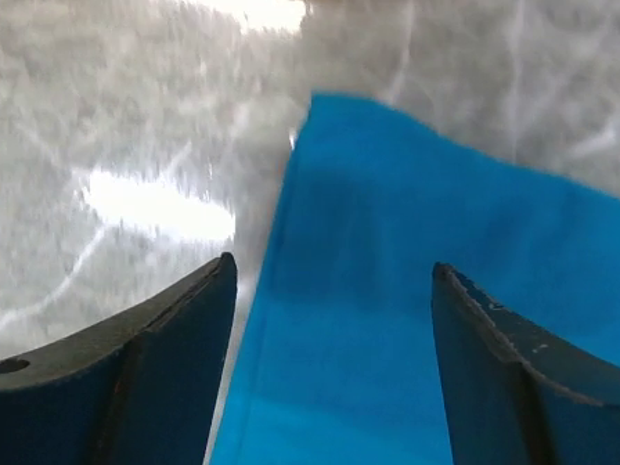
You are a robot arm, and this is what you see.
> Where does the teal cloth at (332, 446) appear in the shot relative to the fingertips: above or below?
below
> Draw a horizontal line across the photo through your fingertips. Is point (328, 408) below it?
yes
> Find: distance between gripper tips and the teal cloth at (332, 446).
8.6 centimetres
